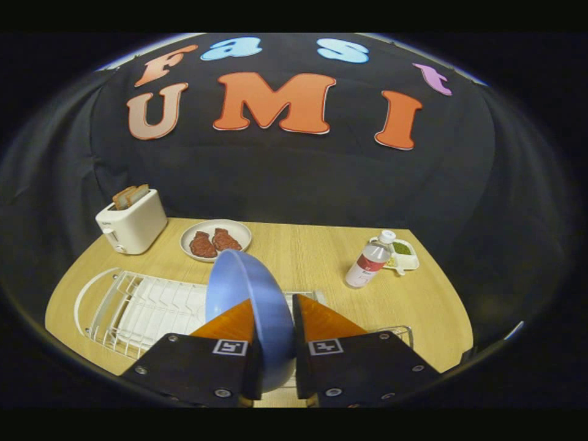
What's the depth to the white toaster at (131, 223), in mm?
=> 376
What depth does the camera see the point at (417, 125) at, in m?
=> 0.468
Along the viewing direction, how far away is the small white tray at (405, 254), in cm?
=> 52.8
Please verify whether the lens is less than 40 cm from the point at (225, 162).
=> Nope
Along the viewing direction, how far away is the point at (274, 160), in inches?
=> 21.5
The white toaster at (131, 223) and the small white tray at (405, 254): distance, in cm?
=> 75.7
